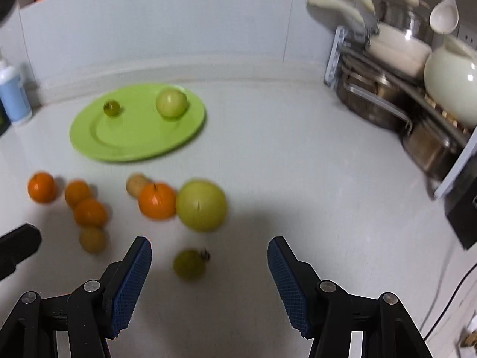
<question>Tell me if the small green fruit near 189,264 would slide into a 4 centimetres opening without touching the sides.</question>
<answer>yes</answer>
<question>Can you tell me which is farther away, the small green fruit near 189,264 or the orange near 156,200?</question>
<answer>The orange is farther.</answer>
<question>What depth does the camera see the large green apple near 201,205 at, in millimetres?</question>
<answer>Roughly 203 millimetres from the viewpoint.</answer>
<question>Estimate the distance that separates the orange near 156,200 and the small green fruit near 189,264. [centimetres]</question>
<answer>Straight line: 7.0 centimetres.</answer>
